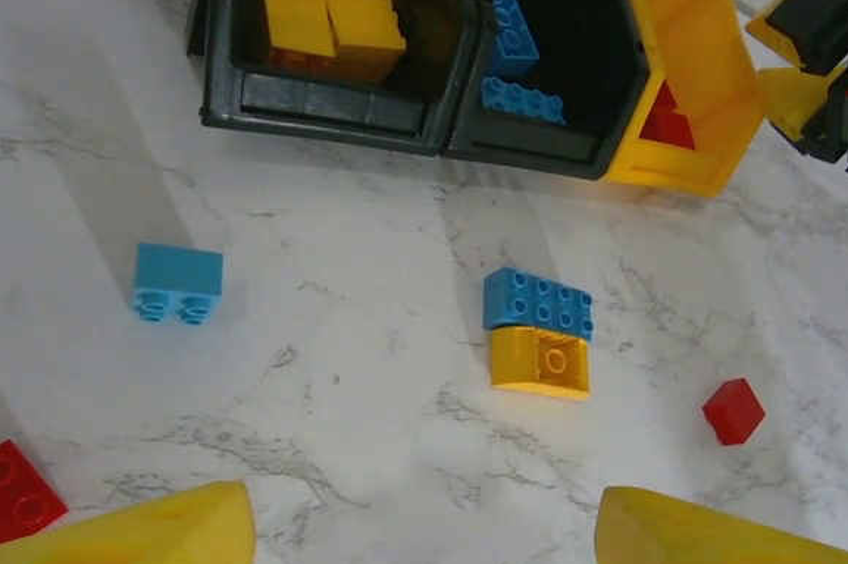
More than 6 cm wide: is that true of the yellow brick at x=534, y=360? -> No
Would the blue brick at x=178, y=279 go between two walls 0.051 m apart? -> Yes
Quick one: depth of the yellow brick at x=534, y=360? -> Estimated at 30.6 cm.
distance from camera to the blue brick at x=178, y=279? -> Estimated at 22.0 cm.
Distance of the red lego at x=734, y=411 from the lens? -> Somewhere near 38.6 cm.
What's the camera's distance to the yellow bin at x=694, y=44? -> Estimated at 41.5 cm.
